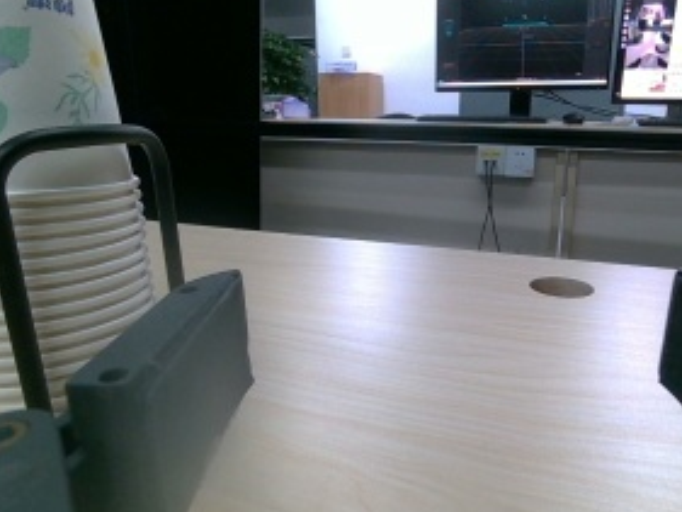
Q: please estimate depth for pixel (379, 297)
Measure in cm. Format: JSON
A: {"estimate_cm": 39.1}
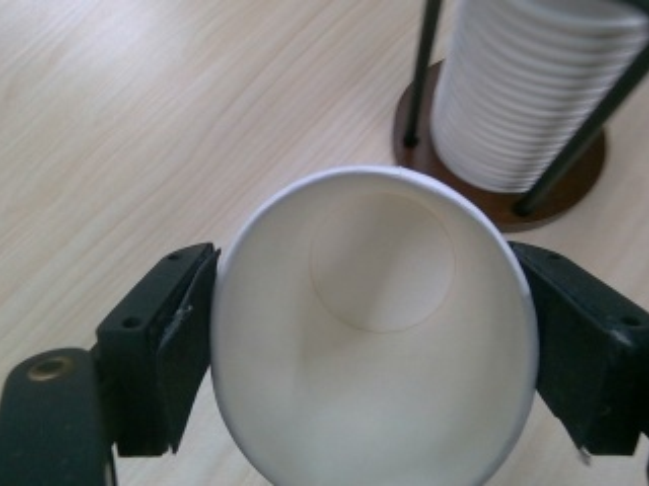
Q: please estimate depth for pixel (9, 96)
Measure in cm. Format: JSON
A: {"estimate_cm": 26.3}
